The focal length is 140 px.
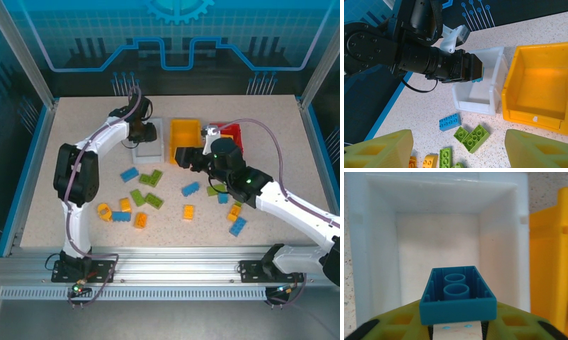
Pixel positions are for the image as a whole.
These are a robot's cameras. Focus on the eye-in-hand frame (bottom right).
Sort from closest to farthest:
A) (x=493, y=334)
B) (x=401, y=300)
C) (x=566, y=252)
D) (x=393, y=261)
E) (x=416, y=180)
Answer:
(x=493, y=334) < (x=416, y=180) < (x=566, y=252) < (x=393, y=261) < (x=401, y=300)

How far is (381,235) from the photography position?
10.2 centimetres

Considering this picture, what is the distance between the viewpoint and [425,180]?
8.9 centimetres

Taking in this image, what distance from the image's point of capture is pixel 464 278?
86 millimetres

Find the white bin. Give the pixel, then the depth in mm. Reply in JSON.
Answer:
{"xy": [375, 259], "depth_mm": 91}

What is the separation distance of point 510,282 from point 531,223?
0.077 metres

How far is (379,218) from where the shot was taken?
0.100m

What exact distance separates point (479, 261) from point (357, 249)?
5.20 inches

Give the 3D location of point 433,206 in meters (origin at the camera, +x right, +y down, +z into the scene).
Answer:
(-0.023, -0.049, 0.137)

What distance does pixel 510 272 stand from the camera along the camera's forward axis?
0.109 metres

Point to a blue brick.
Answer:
(457, 297)

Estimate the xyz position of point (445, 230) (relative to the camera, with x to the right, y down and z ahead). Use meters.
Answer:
(-0.014, -0.031, 0.168)

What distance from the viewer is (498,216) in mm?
122

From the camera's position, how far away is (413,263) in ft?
0.528

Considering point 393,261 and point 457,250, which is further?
point 457,250

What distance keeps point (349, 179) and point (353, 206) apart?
1.5 cm

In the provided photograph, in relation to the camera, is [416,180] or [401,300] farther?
[401,300]

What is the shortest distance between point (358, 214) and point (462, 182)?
0.227 ft

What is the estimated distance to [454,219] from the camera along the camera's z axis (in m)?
0.170
